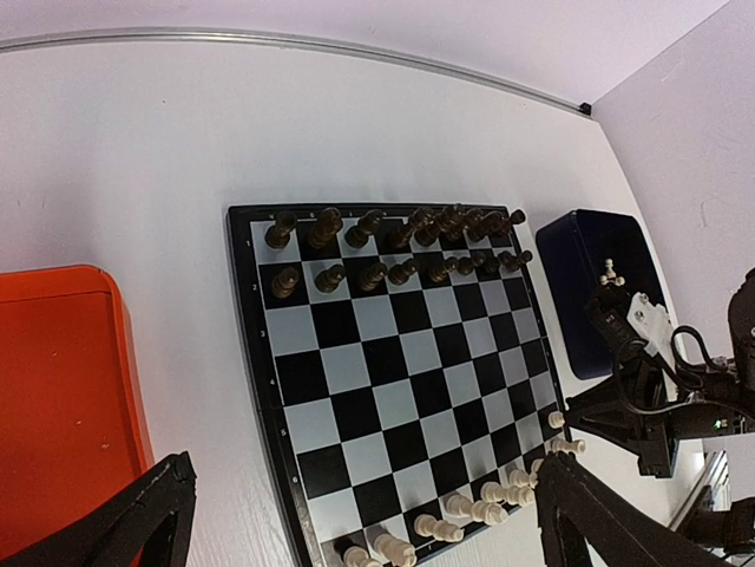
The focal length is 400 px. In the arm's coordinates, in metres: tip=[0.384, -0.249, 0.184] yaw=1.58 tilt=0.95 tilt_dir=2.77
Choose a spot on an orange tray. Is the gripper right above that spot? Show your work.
Orange tray: at (74, 442)
Where the gripper would land: (242, 454)
Offset right in the picture ≈ -0.111 m
Offset up in the picture ≈ -0.008 m (as if seen from straight overhead; perspective puts the point's pixel above the landing spot)
Picture right, in the arm's axes = (cos(yaw), sin(yaw)) = (cos(1.58), sin(1.58)) = (-0.009, 1.000)
Picture up, in the arm's axes = (-sin(yaw), cos(yaw)) = (-1.000, -0.009)
Move = offset right × picture right + offset up × picture up = -0.111 × (-0.009, 1.000) + (-0.008) × (-1.000, -0.009) = (0.009, -0.111) m
New position = tip + move = (0.384, -0.249) + (0.009, -0.111) = (0.393, -0.360) m
Length of the move = √(0.009² + (-0.111)²) = 0.111 m
Lined up (within 0.02 m)? 0.111 ≥ 0.02, so no
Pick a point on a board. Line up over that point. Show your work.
Board: at (402, 396)
Where the gripper would land: (242, 454)
Offset right in the picture ≈ 0.108 m
Offset up in the picture ≈ 0.045 m
Picture right, in the arm's axes = (cos(yaw), sin(yaw)) = (cos(1.58), sin(1.58)) = (-0.009, 1.000)
Picture up, in the arm's axes = (-sin(yaw), cos(yaw)) = (-1.000, -0.009)
Move = offset right × picture right + offset up × picture up = 0.108 × (-0.009, 1.000) + 0.045 × (-1.000, -0.009) = (-0.046, 0.108) m
New position = tip + move = (0.384, -0.249) + (-0.046, 0.108) = (0.338, -0.141) m
Length of the move = √((-0.046)² + 0.108²) = 0.117 m
Lined up before moving (within 0.02 m)? 0.117 ≥ 0.02, so no
